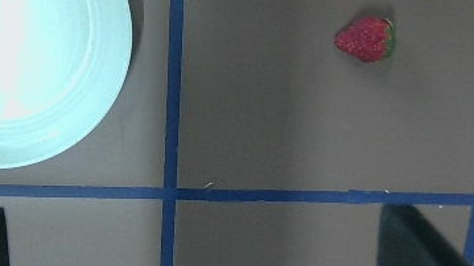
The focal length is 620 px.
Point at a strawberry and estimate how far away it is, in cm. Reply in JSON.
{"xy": [367, 38], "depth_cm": 41.3}
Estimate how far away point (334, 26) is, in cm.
43.7
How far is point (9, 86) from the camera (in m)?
0.441
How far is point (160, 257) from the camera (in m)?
0.487
